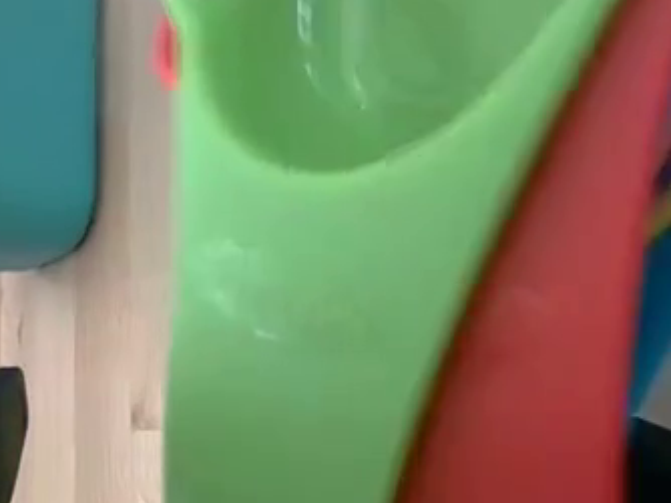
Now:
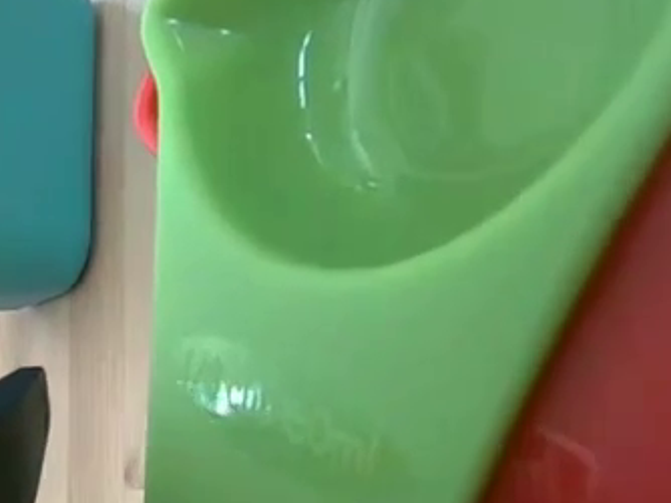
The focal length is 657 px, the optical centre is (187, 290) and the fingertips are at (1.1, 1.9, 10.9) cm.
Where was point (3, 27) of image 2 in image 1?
out of view
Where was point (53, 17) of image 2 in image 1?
out of view
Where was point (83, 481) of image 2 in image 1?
[89, 437]
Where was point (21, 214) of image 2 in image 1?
[30, 173]
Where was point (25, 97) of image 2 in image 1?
[33, 61]
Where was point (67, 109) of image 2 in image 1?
[72, 74]
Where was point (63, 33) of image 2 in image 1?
[66, 0]
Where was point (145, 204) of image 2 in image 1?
[152, 153]
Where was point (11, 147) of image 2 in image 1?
[20, 109]
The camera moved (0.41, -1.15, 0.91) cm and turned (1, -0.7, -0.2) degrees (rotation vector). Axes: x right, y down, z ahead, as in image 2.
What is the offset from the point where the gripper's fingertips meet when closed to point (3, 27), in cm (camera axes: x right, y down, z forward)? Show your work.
Match in image 1: out of view, so can't triangulate
Depth by eye: about 23.5 cm
Right of the camera: about -6.7 cm
Down from the camera: about -9.5 cm
Offset = (right, down, depth) - fingertips = (-6.7, -9.5, 23.5) - (1.1, 1.9, 10.9) = (-7.8, -11.4, 12.6) cm
Is that point where the fingertips would close? no
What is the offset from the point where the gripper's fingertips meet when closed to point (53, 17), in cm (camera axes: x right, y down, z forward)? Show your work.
Match in image 1: out of view, so can't triangulate
Depth by eye: about 25.0 cm
Right of the camera = (x - centre x) * depth / focal length = (53 - 187) * 25.0 / 657 = -5.1 cm
Down from the camera = (y - centre y) * depth / focal length = (17 - 290) * 25.0 / 657 = -10.4 cm
Offset = (right, down, depth) - fingertips = (-5.1, -10.4, 25.0) - (1.1, 1.9, 10.9) = (-6.2, -12.3, 14.1) cm
Is that point where the fingertips would close? no
